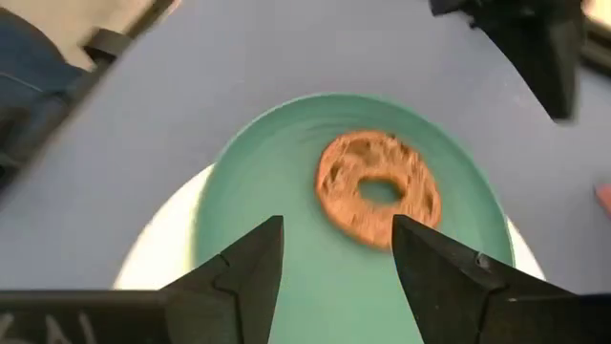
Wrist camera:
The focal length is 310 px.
**Question:** If the gripper moves 6.5 centimeters in the direction it points, is it still short of the bagel at (376, 191), or not?
**Answer:** Yes

**Question:** Is the bagel at (376, 191) positioned to the left or right of the gripper in this frame?
**Answer:** Right

